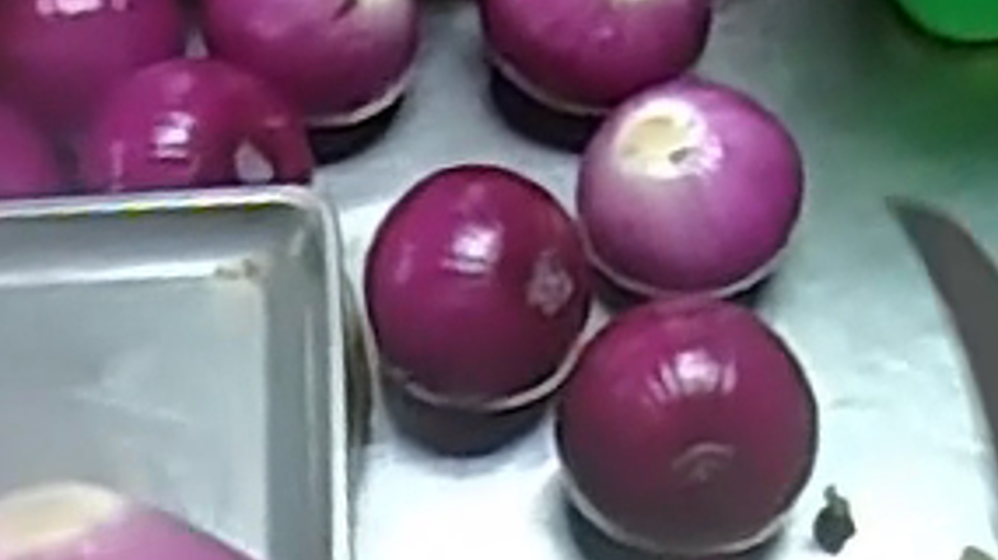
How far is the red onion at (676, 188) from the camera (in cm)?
69.0
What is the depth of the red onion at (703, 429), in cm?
63.0
